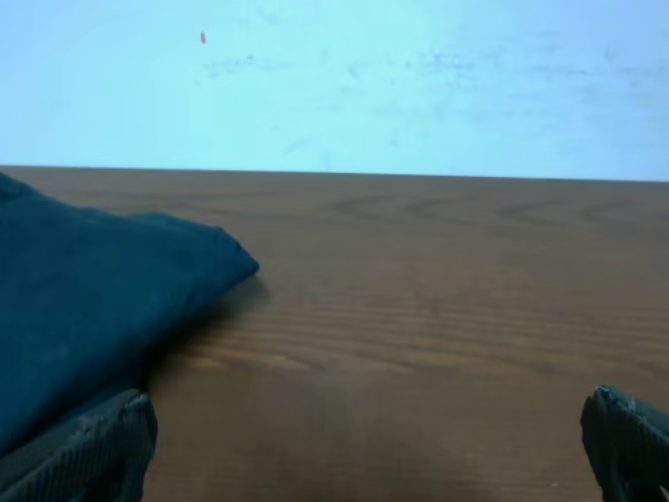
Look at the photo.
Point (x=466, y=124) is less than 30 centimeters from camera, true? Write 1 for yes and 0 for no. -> 0
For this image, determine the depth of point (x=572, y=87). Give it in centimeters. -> 52.5
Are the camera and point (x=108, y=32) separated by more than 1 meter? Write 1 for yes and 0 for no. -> 0
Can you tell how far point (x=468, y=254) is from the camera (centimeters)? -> 44.2
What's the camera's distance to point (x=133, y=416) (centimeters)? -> 9.1
